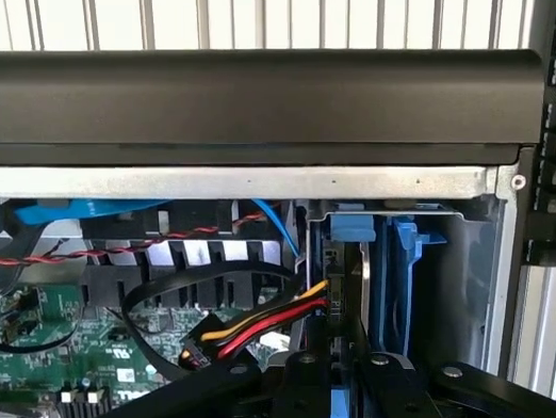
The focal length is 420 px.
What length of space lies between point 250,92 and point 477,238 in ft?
0.37

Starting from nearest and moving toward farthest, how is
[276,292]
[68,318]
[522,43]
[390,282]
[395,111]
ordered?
[395,111] < [390,282] < [276,292] < [522,43] < [68,318]

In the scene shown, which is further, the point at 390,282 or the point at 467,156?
the point at 390,282

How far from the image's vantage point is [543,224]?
0.932 ft

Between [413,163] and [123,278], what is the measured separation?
0.17m

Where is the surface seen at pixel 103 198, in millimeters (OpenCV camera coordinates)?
(-63, -4, 155)

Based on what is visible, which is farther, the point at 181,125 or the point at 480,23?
the point at 480,23

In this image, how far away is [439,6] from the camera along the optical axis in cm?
28.7

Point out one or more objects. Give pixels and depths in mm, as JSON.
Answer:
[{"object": "disk", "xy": [347, 274], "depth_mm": 166}]

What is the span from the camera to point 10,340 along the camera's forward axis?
1.079 ft

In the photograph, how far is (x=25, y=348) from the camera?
0.33m

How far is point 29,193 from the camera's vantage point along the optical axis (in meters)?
0.15

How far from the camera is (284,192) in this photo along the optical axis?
0.463ft

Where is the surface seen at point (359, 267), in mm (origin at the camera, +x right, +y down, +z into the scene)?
(33, 23, 165)

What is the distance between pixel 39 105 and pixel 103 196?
3.5 cm

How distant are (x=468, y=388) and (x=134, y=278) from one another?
189 millimetres

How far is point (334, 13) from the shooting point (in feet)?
0.96

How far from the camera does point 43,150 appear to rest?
14.4cm
